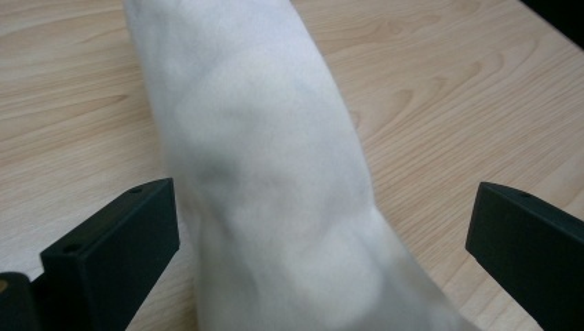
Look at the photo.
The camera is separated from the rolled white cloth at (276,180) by 0.08 m.
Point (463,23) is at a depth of 0.26 m.
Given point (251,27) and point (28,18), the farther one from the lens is point (28,18).
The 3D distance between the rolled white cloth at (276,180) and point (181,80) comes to 0.05 m.
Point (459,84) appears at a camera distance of 0.22 m.
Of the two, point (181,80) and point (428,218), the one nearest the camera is point (181,80).
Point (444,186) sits 0.17 m from the camera.
